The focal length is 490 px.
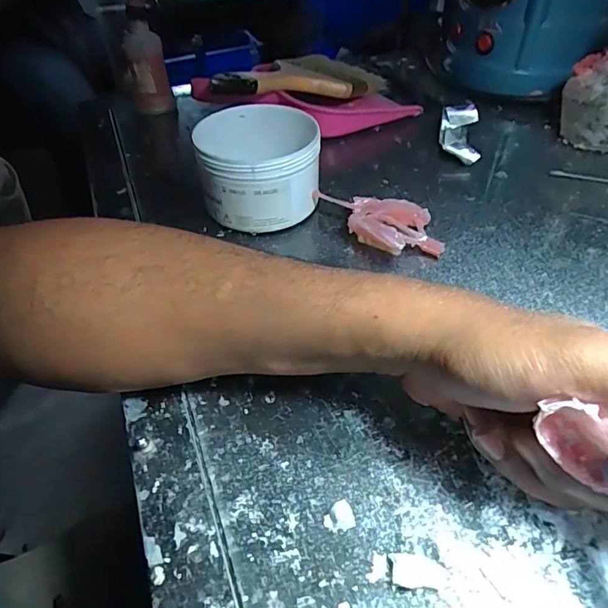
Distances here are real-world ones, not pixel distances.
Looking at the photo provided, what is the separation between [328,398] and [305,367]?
0.034 m

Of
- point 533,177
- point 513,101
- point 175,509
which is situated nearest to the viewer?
point 175,509

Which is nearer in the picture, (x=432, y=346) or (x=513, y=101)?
(x=432, y=346)

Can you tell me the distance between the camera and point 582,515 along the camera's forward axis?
8.29 inches

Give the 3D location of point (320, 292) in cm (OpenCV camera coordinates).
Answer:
(0.7, -0.5, 20.7)

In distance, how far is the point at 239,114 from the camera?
1.252 ft

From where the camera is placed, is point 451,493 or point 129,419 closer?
point 451,493

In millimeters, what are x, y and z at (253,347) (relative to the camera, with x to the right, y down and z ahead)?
(-23, 20, 222)

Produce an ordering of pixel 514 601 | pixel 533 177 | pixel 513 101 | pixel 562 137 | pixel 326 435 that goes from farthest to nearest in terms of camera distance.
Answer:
pixel 513 101, pixel 562 137, pixel 533 177, pixel 326 435, pixel 514 601

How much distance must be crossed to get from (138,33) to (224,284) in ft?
1.308

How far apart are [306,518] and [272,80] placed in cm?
39.2

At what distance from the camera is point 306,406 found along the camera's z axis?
0.255 metres

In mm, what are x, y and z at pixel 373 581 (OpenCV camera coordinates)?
(28, 112, 195)

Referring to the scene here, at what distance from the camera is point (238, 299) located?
0.715 feet

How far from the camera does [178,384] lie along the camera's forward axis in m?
0.258

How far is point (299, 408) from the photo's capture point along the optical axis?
0.836ft

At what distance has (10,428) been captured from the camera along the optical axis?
1.169 meters

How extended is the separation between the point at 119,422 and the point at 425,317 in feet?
3.600

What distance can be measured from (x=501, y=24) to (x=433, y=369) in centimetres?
43.8

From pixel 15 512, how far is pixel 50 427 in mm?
263

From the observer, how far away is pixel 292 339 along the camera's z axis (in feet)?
0.705

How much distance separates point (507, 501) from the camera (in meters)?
0.218

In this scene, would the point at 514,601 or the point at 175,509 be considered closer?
the point at 514,601
